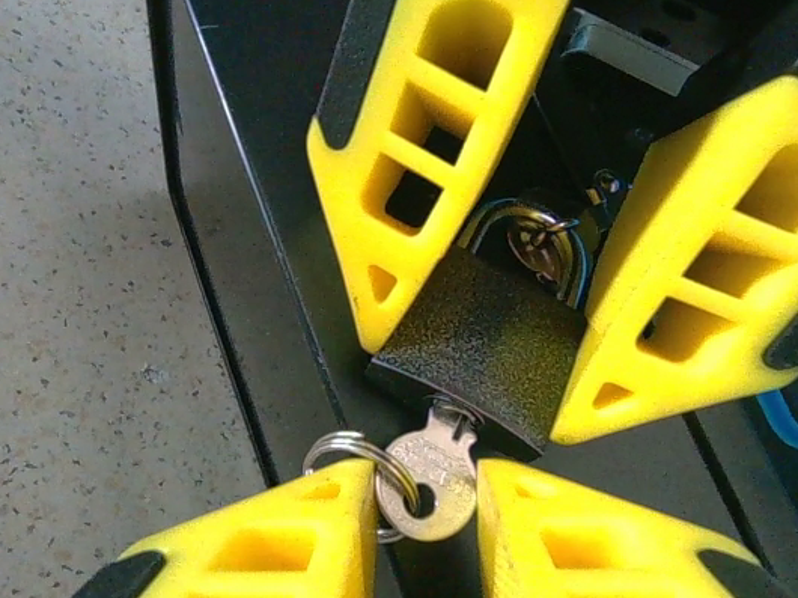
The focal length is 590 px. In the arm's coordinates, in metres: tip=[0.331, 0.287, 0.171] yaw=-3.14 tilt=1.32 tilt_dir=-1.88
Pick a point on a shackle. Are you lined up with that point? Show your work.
Shackle: pixel (536, 237)
Going straight down, the gripper lands at: (426, 488)
Error right in the image ≈ 0.004 m
Error up in the image ≈ 0.043 m
Image right, in the arm's axes = (cos(yaw), sin(yaw)) = (cos(-3.14), sin(-3.14)) = (-1.000, -0.002)
Image up, in the arm's axes = (-sin(yaw), cos(yaw)) = (0.002, -1.000)
Move = error right × image right + error up × image up = 0.004 × (-1.000, -0.002) + 0.043 × (0.002, -1.000) = (-0.004, -0.043) m
Goal = tip + move = (0.331, 0.287) + (-0.004, -0.043) = (0.327, 0.244) m
Length of the move = √((-0.004)² + (-0.043)²) = 0.043 m
Lined up (within 0.02 m)? 0.043 ≥ 0.02, so no
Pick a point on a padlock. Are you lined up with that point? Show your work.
Padlock: pixel (485, 339)
Going straight down, the gripper lands at: (426, 488)
Error right in the image ≈ -0.003 m
Error up in the image ≈ 0.020 m
Image right, in the arm's axes = (cos(yaw), sin(yaw)) = (cos(-3.14), sin(-3.14)) = (-1.000, -0.002)
Image up, in the arm's axes = (-sin(yaw), cos(yaw)) = (0.002, -1.000)
Move = error right × image right + error up × image up = -0.003 × (-1.000, -0.002) + 0.020 × (0.002, -1.000) = (0.003, -0.020) m
Goal = tip + move = (0.331, 0.287) + (0.003, -0.020) = (0.334, 0.267) m
Length of the move = √(0.003² + (-0.020)²) = 0.02022 m
Lined up (within 0.02 m)? 0.02022 ≥ 0.02, so no
